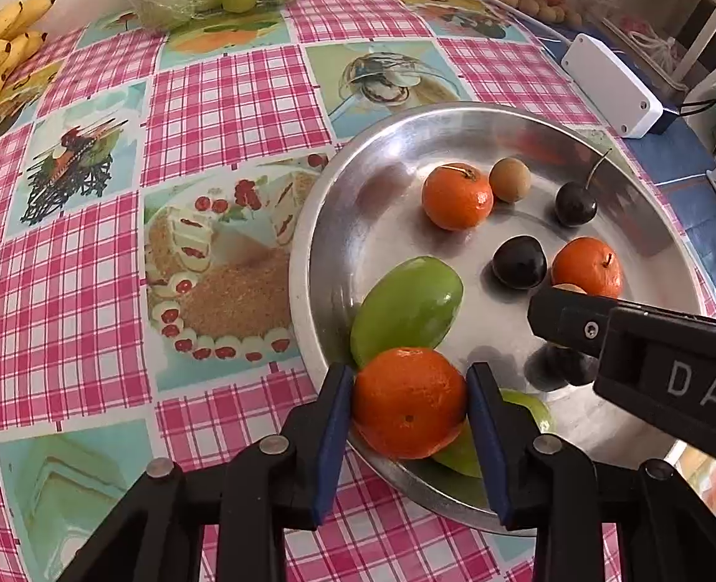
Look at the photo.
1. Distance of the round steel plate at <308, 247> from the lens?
156 millimetres
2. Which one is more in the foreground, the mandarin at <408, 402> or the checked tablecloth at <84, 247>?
The mandarin
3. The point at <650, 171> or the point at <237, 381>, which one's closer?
The point at <237, 381>
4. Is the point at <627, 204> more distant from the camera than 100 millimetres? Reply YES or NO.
YES
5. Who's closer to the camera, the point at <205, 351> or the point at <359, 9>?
The point at <205, 351>
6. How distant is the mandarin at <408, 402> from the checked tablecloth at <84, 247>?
199 millimetres
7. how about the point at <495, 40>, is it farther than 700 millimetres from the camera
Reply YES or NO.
NO
